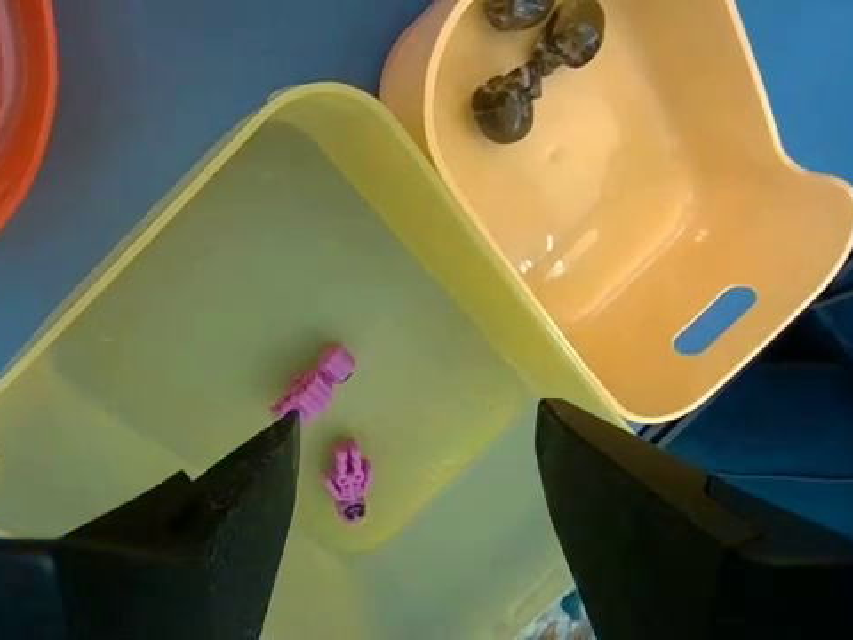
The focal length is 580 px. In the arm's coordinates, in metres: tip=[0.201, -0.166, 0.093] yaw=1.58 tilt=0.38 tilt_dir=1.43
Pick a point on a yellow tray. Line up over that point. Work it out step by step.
Yellow tray: pixel (265, 269)
Spot straight below the gripper: (276, 275)
Offset right in the image ≈ -0.004 m
Offset up in the image ≈ 0.003 m
Image right, in the arm's axes = (cos(yaw), sin(yaw)) = (cos(1.58), sin(1.58)) = (-0.009, 1.000)
Image up, in the arm's axes = (-sin(yaw), cos(yaw)) = (-1.000, -0.009)
Move = offset right × image right + offset up × image up = -0.004 × (-0.009, 1.000) + 0.003 × (-1.000, -0.009) = (-0.003, -0.004) m
Target = tip + move = (0.201, -0.166) + (-0.003, -0.004) = (0.198, -0.170) m
Length of the move = √((-0.003)² + (-0.004)²) = 0.005 m
Lined up to begin with (within 0.02 m)? 0.005 < 0.02, so yes
